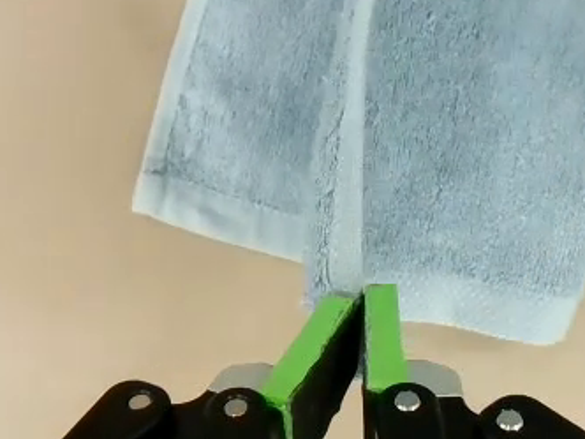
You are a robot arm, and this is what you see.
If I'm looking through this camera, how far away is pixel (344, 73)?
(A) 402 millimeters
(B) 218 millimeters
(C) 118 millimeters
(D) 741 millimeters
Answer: B
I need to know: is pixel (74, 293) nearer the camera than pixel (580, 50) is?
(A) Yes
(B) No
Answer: B
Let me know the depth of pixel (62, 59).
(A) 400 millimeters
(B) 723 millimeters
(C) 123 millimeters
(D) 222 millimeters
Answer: D
